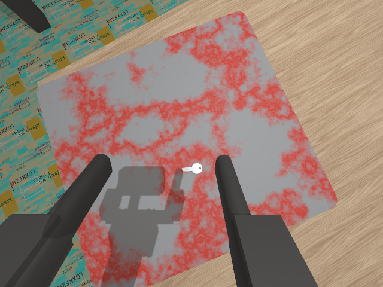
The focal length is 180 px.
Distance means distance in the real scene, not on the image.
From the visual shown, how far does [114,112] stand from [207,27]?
0.269 meters

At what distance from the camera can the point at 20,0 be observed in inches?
42.13

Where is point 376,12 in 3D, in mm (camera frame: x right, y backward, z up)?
(397, -397, 281)

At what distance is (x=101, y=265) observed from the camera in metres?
0.333

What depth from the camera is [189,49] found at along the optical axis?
390 mm

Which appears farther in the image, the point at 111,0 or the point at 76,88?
the point at 111,0

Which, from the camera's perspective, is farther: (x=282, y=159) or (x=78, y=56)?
(x=78, y=56)

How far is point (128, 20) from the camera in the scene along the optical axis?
128.0cm

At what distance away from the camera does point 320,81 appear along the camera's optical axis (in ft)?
1.237

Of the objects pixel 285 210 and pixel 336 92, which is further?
pixel 336 92

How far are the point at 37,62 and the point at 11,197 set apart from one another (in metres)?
0.893

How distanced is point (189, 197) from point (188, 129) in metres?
0.130

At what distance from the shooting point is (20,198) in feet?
3.682

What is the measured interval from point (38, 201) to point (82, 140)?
3.582 ft

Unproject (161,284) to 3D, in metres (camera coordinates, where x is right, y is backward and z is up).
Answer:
(-0.054, -0.329, -0.250)

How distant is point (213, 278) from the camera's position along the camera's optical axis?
0.329 meters

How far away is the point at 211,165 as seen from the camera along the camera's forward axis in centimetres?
35.5
